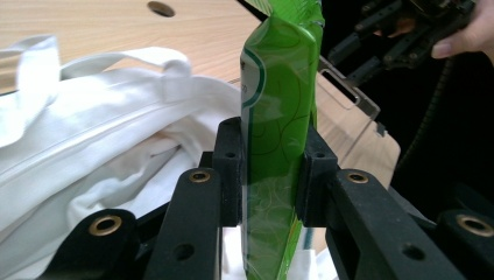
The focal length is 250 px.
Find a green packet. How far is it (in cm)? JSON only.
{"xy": [280, 53], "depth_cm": 7.1}
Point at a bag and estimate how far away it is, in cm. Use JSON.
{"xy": [107, 131], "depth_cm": 20.5}
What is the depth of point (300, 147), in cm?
8.4
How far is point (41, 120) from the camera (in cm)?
16.6
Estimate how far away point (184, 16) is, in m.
0.48
